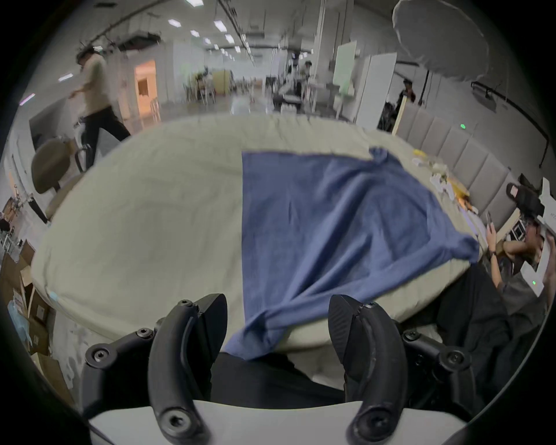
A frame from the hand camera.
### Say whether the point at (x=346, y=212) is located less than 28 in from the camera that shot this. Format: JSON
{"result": true}

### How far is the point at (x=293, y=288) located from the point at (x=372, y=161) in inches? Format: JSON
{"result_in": 21}

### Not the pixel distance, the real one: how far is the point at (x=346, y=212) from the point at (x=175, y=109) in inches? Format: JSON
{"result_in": 229}

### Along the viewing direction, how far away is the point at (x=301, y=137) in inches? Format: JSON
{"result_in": 23}

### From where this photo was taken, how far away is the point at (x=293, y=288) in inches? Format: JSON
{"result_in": 8}

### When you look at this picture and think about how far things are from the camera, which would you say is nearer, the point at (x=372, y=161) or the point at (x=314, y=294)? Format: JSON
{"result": "point at (x=314, y=294)"}

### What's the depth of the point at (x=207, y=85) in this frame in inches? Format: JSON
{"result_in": 155}

